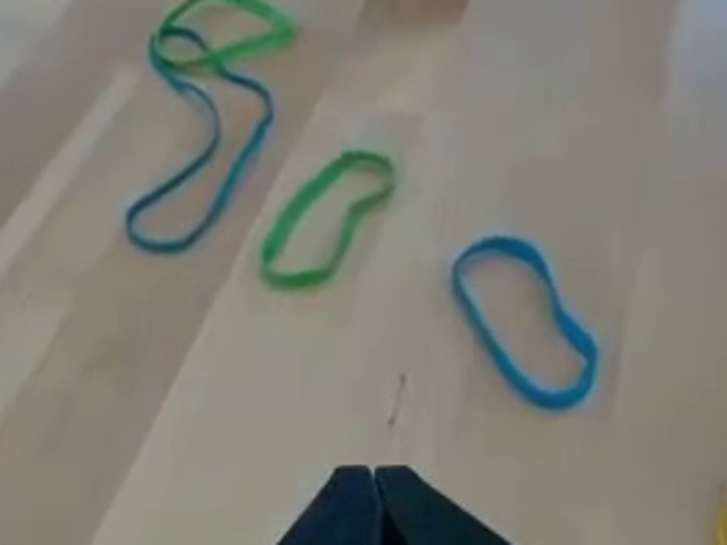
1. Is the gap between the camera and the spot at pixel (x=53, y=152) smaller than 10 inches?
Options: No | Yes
No
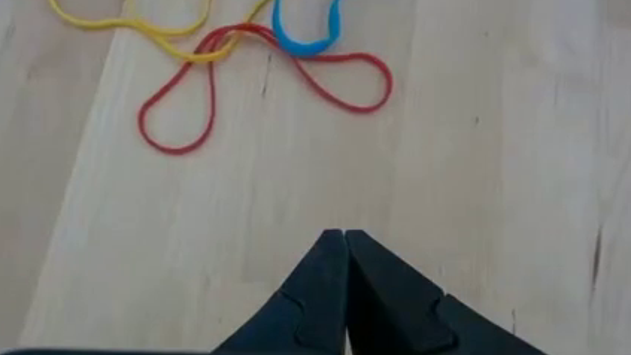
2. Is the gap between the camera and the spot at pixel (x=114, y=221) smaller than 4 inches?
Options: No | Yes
No
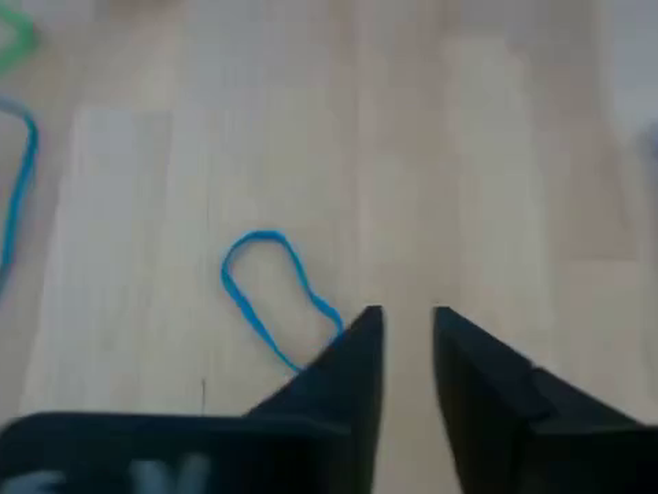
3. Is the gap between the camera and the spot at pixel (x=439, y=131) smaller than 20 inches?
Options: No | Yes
Yes
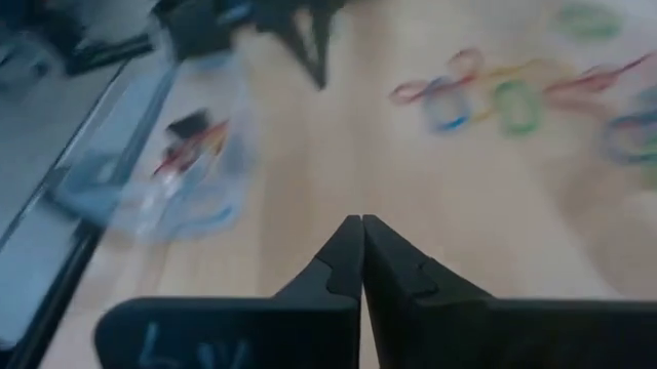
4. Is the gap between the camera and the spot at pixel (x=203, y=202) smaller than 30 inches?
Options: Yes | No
Yes
